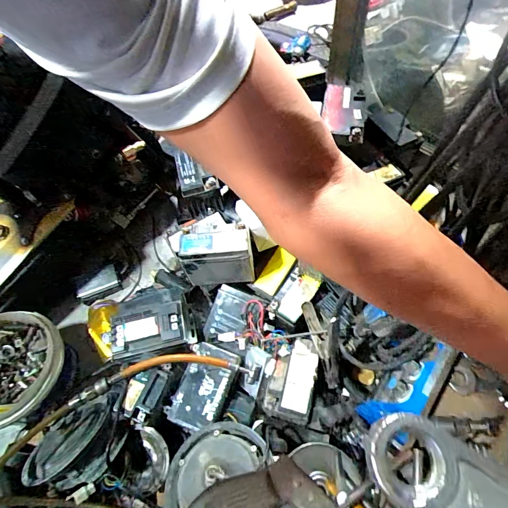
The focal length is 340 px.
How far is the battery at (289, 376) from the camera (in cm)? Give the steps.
Edges: (298, 338), (284, 420)
True span ≈ 15.7 cm
Apparent span = √((298 - 284)² + (420 - 338)²) = 83 px
Distance = focal length · true span / apparent span = 340 · 15.7 / 83 = 64.3 cm
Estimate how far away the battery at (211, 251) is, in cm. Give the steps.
Edges: (176, 254), (253, 254)
True span ≈ 15.5 cm
Apparent span = 253 - 176 = 77 px
Distance = focal length · true span / apparent span = 340 · 15.5 / 77 = 68.4 cm
